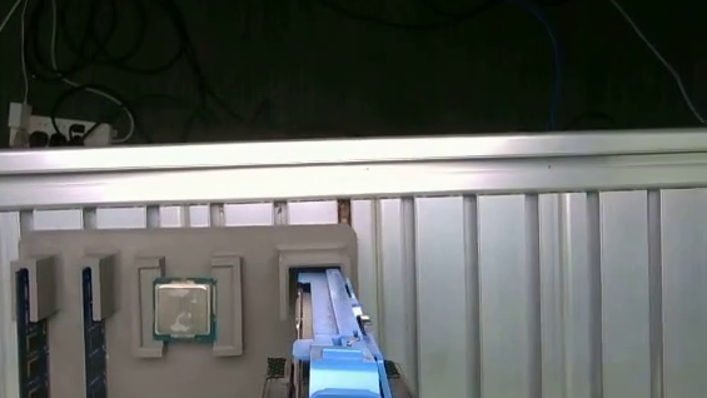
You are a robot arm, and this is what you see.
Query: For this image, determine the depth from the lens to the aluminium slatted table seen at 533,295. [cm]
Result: The camera sees the aluminium slatted table seen at 533,295 at a depth of 31.6 cm.
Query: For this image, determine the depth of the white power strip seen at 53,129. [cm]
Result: The camera sees the white power strip seen at 53,129 at a depth of 110.7 cm.
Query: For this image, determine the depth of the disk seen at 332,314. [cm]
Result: The camera sees the disk seen at 332,314 at a depth of 18.8 cm.
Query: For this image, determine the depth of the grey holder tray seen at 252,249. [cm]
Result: The camera sees the grey holder tray seen at 252,249 at a depth of 30.3 cm.
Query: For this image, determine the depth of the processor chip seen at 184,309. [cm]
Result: The camera sees the processor chip seen at 184,309 at a depth of 29.1 cm.
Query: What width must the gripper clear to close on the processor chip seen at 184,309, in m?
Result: Edge to edge, the processor chip seen at 184,309 spans 0.035 m.
